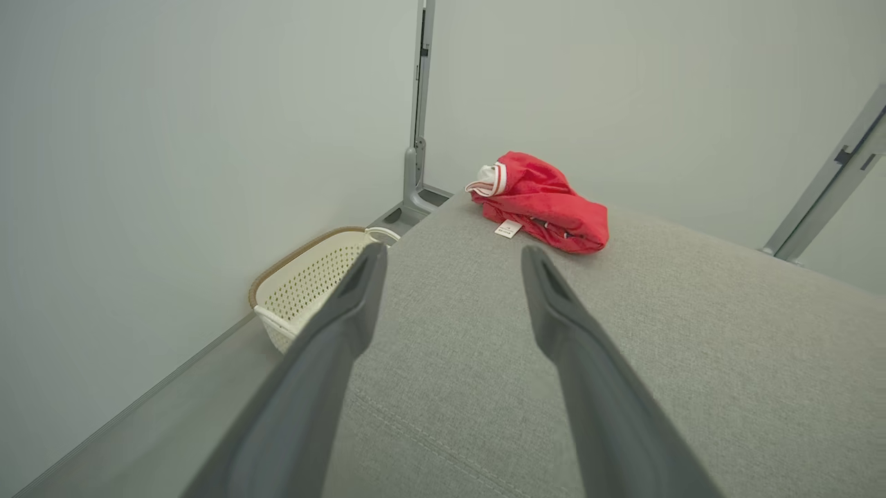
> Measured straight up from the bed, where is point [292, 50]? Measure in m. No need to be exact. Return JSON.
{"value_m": 0.17}
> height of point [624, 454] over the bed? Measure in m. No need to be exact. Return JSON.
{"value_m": 0.21}
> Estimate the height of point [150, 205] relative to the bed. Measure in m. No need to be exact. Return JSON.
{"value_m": 0.02}
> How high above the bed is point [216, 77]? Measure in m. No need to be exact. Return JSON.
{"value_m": 0.15}
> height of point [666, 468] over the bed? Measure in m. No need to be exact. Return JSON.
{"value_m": 0.21}
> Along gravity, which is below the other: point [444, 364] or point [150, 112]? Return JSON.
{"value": "point [444, 364]"}
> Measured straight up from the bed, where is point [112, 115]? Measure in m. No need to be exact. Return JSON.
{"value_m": 0.13}
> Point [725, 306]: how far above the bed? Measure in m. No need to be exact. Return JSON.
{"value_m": 0.00}
